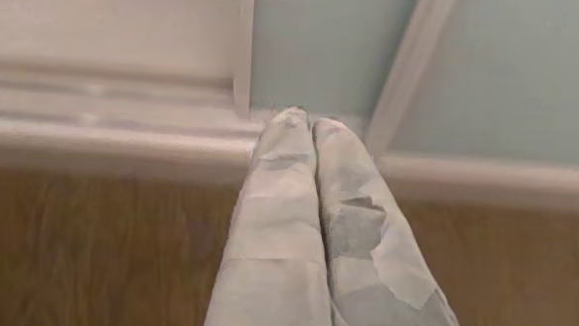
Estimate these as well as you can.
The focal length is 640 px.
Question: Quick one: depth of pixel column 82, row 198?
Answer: 76.9 cm.

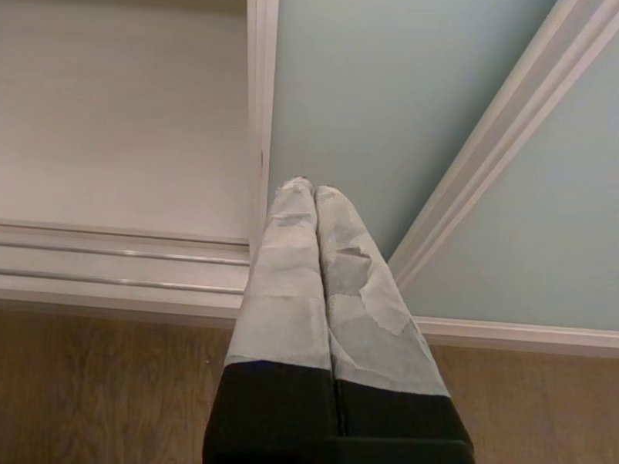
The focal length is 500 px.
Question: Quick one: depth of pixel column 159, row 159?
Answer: 73.4 cm.

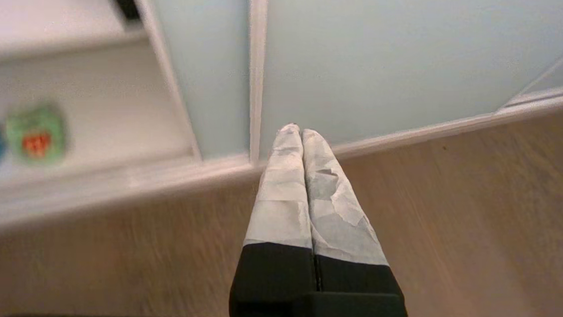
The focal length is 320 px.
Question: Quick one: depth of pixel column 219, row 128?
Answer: 75.6 cm.

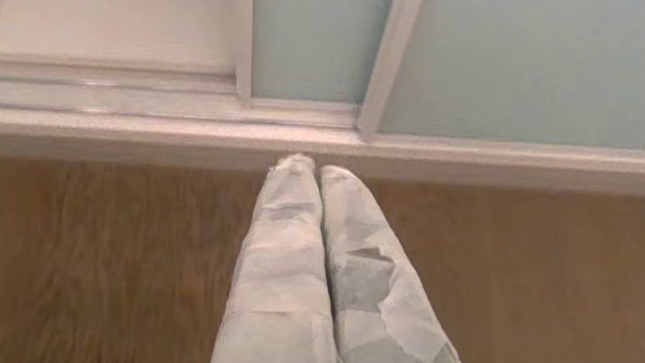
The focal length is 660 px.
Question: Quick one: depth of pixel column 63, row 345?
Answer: 75.7 cm.

